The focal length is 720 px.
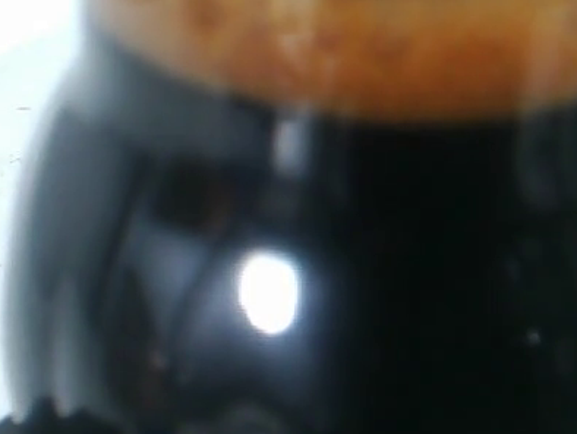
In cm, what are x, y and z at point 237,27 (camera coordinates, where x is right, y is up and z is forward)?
(-2.7, 10.1, 38.3)

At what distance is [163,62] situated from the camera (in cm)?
37.1

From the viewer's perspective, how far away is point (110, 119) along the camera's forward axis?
0.34 m

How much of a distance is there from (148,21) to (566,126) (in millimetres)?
225

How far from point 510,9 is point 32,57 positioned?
0.864ft

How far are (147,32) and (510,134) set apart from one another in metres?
0.20

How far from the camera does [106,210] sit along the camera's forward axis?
306mm

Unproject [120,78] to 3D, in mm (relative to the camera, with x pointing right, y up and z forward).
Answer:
(-84, 70, 366)

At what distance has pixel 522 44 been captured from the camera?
37.9cm

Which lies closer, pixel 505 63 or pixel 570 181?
pixel 570 181

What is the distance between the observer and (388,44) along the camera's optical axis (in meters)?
0.37

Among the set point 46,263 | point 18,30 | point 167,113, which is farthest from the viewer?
point 18,30

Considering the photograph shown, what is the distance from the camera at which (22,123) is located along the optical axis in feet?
1.15

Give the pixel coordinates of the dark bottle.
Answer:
(380, 286)

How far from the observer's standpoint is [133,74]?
1.201 feet

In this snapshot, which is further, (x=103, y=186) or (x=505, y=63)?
(x=505, y=63)

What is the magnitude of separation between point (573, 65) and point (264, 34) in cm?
16.6

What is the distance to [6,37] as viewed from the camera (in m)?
0.41
